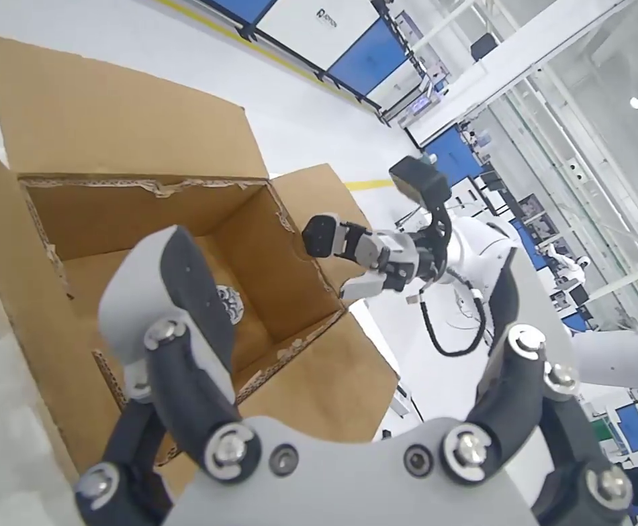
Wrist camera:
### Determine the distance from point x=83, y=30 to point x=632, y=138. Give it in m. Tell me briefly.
Roughly 6.84 meters.

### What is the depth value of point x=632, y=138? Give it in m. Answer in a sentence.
Point x=632, y=138 sits about 4.36 meters away.

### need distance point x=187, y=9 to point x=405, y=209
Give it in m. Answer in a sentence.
It comes to 2.71 meters.

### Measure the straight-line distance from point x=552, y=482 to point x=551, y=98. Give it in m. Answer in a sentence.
It's about 6.80 meters.

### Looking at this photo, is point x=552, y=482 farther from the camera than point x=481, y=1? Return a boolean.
false

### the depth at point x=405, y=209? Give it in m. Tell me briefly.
Approximately 3.63 meters.

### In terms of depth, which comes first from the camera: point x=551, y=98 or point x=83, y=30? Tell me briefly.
Point x=83, y=30, I think.

